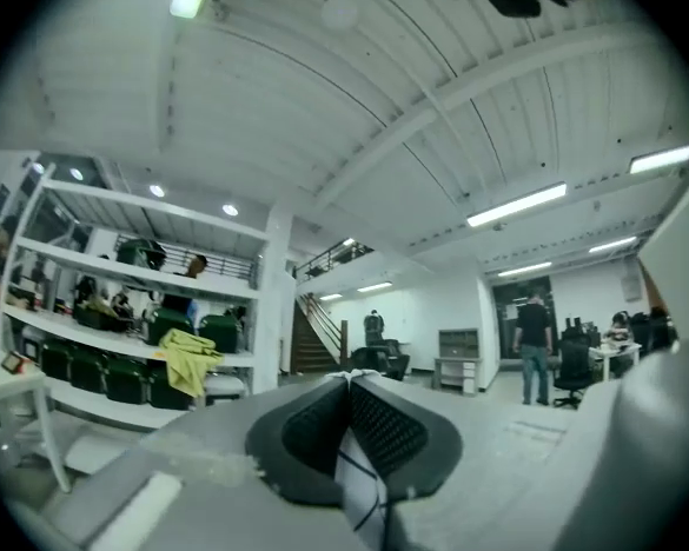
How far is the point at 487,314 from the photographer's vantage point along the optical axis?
3.243m

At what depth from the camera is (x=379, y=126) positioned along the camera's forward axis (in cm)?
128.2

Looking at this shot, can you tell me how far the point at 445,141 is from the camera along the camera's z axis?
1.302 metres

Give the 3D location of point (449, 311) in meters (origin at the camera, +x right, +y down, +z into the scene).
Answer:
(2.283, 0.763, 3.490)

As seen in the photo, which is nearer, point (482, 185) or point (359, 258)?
point (482, 185)

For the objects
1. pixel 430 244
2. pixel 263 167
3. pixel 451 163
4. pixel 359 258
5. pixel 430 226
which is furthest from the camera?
pixel 359 258

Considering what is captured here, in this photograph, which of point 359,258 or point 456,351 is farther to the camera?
point 359,258

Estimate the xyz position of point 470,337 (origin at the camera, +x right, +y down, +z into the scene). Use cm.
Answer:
(248.5, 119.1, 294.3)

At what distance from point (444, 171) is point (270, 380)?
8.739 ft

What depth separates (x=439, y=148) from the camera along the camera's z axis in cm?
138.4

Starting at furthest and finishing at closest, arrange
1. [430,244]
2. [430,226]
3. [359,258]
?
[359,258]
[430,244]
[430,226]

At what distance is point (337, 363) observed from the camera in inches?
167.83

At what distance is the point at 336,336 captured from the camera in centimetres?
475.5

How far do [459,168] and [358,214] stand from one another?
1.418 metres

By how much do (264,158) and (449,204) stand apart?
7.533 ft

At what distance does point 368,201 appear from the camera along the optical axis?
7.356ft

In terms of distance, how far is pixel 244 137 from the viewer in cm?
133.6

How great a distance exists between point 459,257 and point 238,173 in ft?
13.687

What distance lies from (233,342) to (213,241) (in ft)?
2.662

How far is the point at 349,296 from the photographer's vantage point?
6074mm

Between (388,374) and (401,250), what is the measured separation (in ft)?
8.310

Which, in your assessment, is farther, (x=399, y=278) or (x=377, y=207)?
(x=399, y=278)

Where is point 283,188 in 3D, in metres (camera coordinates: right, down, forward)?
(-0.709, -1.016, 1.912)
